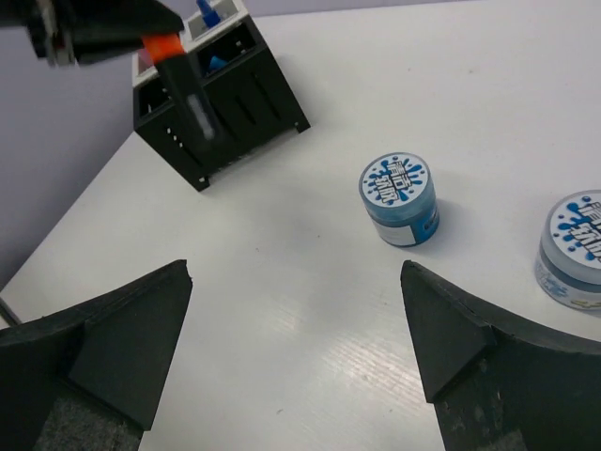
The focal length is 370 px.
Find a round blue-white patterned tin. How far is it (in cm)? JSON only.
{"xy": [397, 193], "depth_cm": 31.4}
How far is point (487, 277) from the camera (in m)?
0.316
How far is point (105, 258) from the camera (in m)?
0.540
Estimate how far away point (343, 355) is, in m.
0.330
